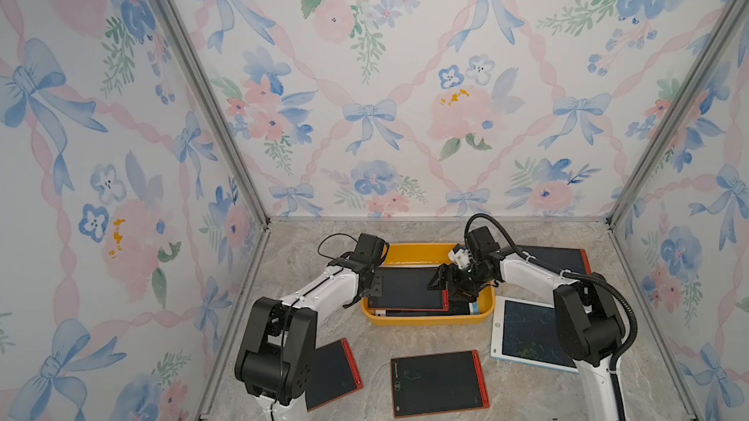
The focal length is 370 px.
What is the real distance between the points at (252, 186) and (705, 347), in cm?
130.3
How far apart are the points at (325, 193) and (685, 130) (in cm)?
102.7
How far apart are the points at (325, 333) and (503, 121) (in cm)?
74.2
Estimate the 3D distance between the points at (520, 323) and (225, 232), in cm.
86.2
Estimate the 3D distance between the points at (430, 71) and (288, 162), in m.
0.491
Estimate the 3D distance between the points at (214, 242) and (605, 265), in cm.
112.6
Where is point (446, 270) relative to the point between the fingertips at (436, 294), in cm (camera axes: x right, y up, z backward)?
2.2, 6.7, 6.1
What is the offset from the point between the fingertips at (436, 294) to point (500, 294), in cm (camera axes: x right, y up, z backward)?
18.3, -0.3, -4.2
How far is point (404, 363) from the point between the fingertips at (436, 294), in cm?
20.4
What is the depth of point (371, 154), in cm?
107.3
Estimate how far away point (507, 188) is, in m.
1.175
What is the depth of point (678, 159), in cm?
97.0
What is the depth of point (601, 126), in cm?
100.8
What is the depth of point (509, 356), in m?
0.922
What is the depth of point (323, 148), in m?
1.064
